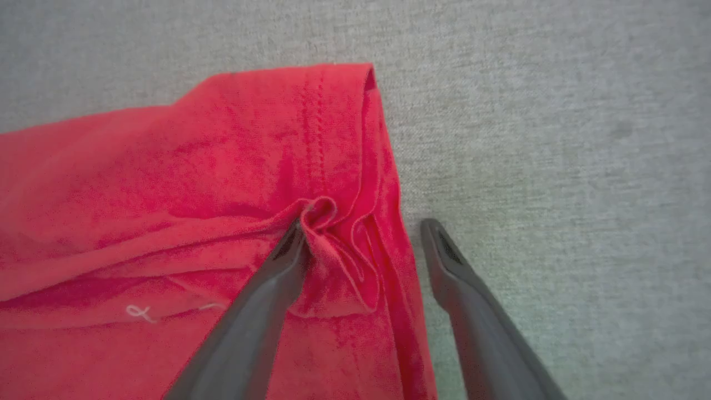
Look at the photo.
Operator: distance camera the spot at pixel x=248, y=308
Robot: 6.7 centimetres.
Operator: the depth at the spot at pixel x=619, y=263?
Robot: 8.3 centimetres.
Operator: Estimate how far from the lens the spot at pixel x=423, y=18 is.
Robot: 9.7 centimetres.
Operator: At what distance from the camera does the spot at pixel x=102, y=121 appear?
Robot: 11.0 centimetres.
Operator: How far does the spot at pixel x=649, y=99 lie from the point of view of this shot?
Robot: 8.3 centimetres.
